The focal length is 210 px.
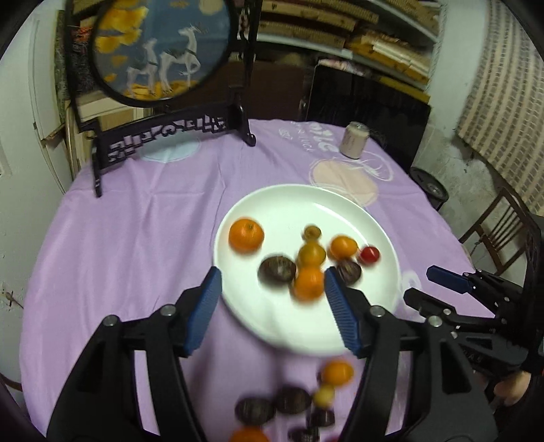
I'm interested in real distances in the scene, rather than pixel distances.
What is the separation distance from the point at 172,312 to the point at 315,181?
0.384m

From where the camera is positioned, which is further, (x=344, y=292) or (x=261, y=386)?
(x=261, y=386)

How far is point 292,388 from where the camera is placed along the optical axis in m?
0.156

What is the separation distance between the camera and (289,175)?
41.7 cm

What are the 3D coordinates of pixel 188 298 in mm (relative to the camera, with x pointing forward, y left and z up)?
(85, 37, -35)

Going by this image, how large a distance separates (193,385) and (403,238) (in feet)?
1.310

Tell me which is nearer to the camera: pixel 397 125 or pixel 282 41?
pixel 282 41

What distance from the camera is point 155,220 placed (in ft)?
0.944

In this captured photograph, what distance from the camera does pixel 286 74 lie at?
925 mm

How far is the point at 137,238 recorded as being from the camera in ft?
0.846

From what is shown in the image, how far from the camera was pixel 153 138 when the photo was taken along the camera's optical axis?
385mm

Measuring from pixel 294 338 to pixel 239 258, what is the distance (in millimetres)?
120

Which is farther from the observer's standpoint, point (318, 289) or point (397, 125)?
point (397, 125)

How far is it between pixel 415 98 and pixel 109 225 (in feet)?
5.502

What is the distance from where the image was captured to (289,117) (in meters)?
1.106

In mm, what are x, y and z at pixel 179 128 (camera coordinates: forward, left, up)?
(411, 210, 209)

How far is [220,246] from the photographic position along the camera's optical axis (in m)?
0.244

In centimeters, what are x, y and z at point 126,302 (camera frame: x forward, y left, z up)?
(19.7, 17.7, -10.1)

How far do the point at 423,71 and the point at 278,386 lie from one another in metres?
1.793

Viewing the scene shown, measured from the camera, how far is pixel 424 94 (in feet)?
3.328

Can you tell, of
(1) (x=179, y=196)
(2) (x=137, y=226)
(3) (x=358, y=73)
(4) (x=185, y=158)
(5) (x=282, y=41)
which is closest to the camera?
(2) (x=137, y=226)

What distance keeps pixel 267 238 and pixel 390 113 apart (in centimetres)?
132.0

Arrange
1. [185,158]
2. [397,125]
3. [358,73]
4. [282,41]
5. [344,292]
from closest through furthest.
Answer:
1. [344,292]
2. [185,158]
3. [282,41]
4. [358,73]
5. [397,125]
